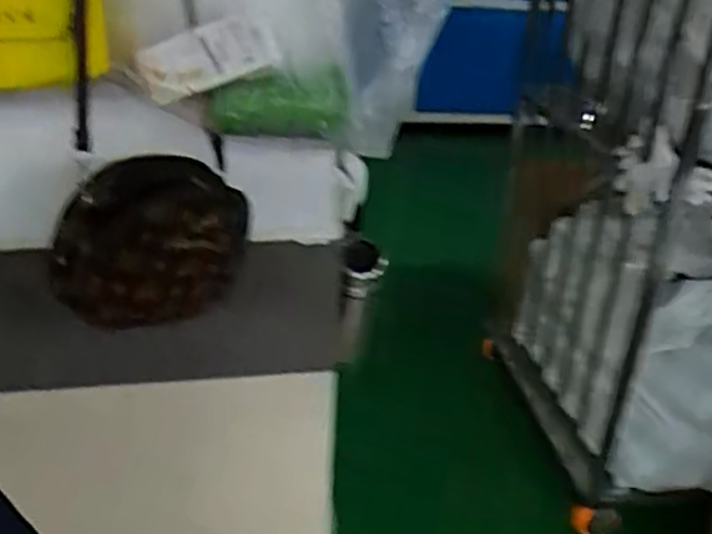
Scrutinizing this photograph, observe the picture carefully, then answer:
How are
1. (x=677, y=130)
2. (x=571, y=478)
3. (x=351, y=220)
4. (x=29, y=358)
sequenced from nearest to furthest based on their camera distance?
(x=29, y=358) → (x=351, y=220) → (x=677, y=130) → (x=571, y=478)

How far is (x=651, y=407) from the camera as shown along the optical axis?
1.654 m

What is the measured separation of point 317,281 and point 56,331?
31.8 centimetres

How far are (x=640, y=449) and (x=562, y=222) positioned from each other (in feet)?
2.079

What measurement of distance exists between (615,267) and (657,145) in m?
0.380

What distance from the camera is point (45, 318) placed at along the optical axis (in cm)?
87.2

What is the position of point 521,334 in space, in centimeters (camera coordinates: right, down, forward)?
(47.1, 19.3, 210.6)

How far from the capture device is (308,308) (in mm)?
965

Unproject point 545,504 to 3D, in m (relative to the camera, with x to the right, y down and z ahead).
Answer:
(0.525, 0.658, 2.052)

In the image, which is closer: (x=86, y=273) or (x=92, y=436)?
(x=86, y=273)

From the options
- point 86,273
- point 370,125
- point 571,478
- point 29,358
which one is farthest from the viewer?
point 571,478

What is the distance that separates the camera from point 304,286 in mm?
941

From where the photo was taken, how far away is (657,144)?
1.437 m

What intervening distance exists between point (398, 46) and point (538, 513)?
171.3cm

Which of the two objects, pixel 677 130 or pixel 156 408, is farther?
pixel 677 130

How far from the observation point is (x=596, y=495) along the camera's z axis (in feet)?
5.766

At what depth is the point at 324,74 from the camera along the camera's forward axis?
0.706 meters

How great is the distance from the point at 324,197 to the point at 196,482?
0.459m

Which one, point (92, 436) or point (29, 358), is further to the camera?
point (92, 436)

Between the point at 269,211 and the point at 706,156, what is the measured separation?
949mm

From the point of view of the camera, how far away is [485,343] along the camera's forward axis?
2.330 metres

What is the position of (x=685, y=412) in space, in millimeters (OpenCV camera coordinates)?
(728, 321, 1638)

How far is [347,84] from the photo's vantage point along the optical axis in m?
0.718
